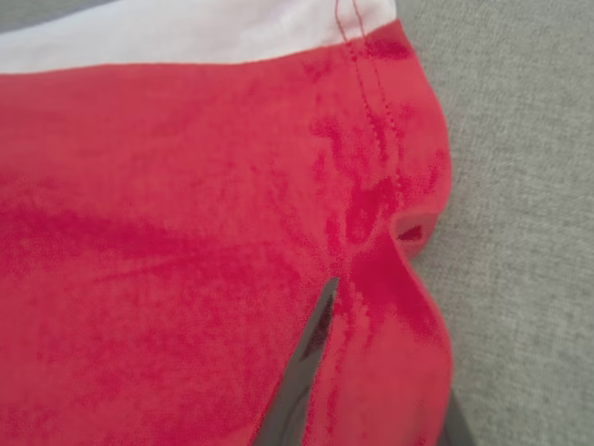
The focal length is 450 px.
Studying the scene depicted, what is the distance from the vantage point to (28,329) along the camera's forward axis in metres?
0.10

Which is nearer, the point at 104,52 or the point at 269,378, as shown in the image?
the point at 269,378

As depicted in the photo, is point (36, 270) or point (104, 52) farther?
point (104, 52)

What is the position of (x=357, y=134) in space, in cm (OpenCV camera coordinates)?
(1.5, -2.2, 11.1)

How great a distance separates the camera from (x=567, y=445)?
0.231 ft

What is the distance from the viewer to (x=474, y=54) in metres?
0.14

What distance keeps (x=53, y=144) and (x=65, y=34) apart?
0.05 metres

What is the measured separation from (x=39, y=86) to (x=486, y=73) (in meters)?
0.13

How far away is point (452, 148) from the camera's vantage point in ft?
0.37

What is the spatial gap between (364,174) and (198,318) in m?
0.05

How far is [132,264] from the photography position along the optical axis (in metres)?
0.10

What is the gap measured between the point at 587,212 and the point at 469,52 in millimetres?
65

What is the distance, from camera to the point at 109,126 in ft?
0.41

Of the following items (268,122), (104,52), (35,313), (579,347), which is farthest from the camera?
(104,52)

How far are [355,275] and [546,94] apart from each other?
0.266 feet

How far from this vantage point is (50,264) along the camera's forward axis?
0.10 m

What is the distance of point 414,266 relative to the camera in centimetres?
9.5

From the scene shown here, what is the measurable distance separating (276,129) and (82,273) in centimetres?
5.6

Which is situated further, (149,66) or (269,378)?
(149,66)

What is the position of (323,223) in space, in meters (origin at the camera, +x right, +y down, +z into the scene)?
(0.006, 0.000, 0.101)

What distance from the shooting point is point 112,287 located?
10.0cm

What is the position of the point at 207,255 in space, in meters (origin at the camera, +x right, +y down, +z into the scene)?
(-0.019, 0.007, 0.101)

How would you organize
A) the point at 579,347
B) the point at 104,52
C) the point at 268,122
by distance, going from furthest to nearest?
the point at 104,52
the point at 268,122
the point at 579,347
